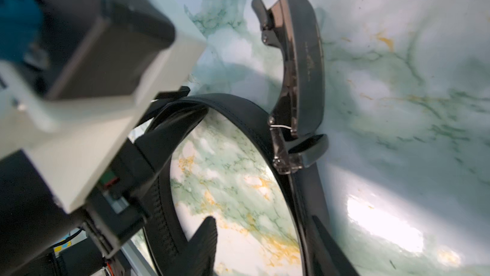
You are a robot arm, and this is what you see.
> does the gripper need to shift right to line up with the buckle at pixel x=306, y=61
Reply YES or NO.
YES
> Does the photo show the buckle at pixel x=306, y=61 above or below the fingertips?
In the photo, the buckle at pixel x=306, y=61 is above the fingertips.
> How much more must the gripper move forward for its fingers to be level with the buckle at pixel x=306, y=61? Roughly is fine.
Roughly 1 inch.
